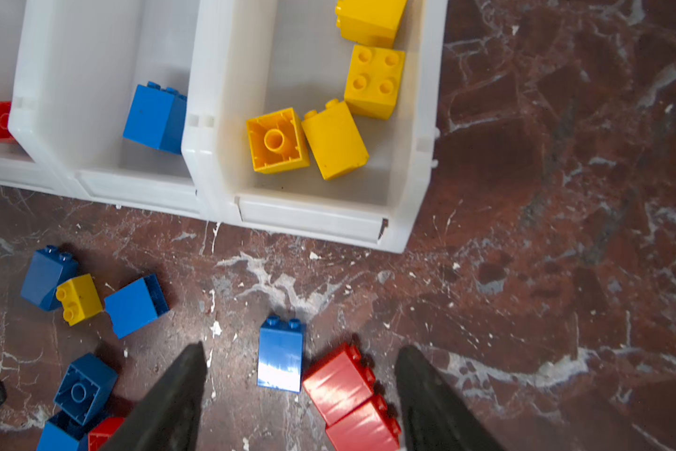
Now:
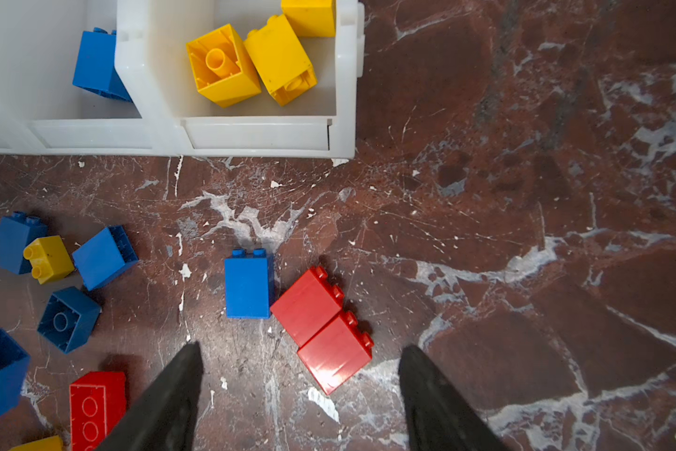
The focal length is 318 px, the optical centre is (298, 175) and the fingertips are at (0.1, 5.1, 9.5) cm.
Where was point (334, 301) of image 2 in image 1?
[366, 384]
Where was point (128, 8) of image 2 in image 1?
[200, 94]
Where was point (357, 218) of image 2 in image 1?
[394, 302]
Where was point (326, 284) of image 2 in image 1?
[359, 366]
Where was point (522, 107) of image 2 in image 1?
[567, 217]
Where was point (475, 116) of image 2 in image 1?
[520, 219]
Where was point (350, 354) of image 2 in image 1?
[378, 438]
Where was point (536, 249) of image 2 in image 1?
[568, 358]
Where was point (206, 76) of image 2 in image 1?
[263, 155]
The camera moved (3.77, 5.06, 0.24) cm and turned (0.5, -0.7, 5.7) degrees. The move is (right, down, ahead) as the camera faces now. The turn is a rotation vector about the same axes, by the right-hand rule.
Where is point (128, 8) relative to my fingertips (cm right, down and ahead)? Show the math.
Same point in image 1: (200, 94)
Lens distortion: small
With the camera's turn undone = (200, 94) rotated by (-0.5, 0.7, -5.7) degrees = (197, 107)
Parallax in y = 107 − 8 = 99 px
Pixels from centre = 107 − 175 = -68 px
Depth = (focal length × move down − pixels from centre × move ahead) ÷ parallax = (318 × 5.06 − (-68) × 0.24) ÷ 99 = (1609.08 − (-16.32)) ÷ 99 = 1625.4 ÷ 99 = 16.4 cm
Right of the camera ≈ -8.8 cm
Down from the camera ≈ -8.1 cm
From the fingertips = (right, down, depth) − fingertips = (-8.8, -8.1, 16.4) − (0.1, 5.1, 9.5) = (-8.9, -13.2, 6.9) cm
Would the fingertips close on that exact spot? no
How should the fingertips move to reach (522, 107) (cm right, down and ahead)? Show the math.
Same point in image 1: (567, 217)
Lens distortion: small, but non-square pixels can throw off triangulation
Depth by eye ≈ 20.4 cm
Right of the camera ≈ 14.4 cm
Down from the camera ≈ -4.1 cm
From the fingertips = (right, down, depth) − fingertips = (14.4, -4.1, 20.4) − (0.1, 5.1, 9.5) = (14.3, -9.2, 10.9) cm
Would the fingertips close on that exact spot? no
